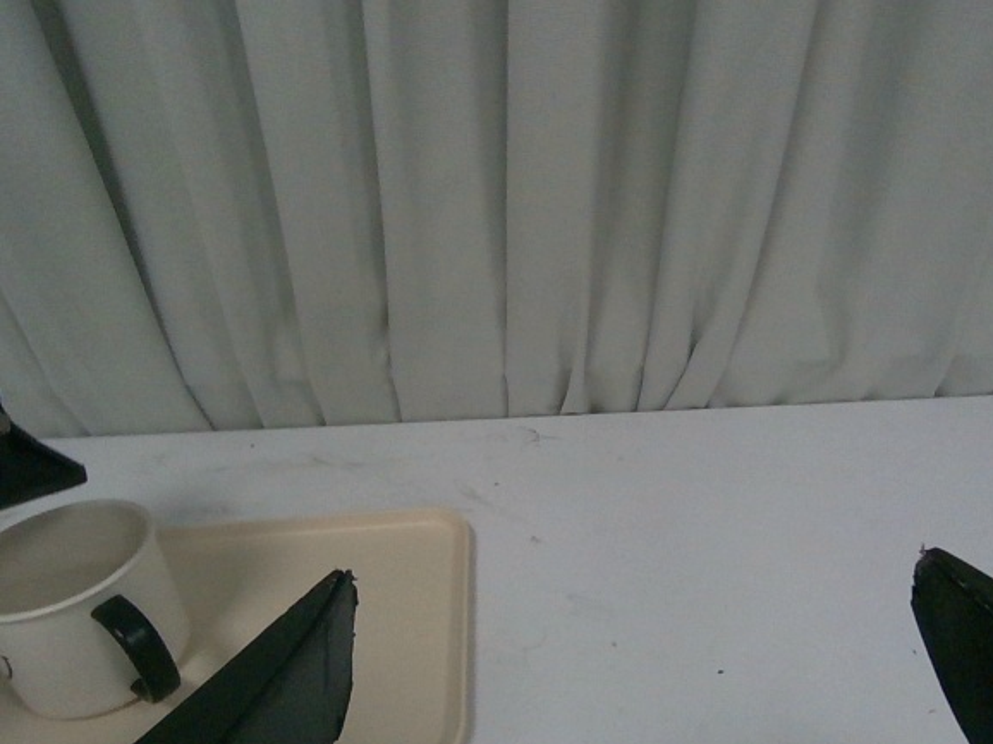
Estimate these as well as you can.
Input: Find the distance between the mug and the camera.
[A] 34.2cm [B] 56.0cm [C] 12.8cm [D] 20.9cm
Output: [A] 34.2cm
Input: left or right of the jaws: the mug
[A] left [B] right
Output: [A] left
Input: Up or down relative to the camera picture to get the arm pointing at the mug?
[A] down [B] up
Output: [A] down
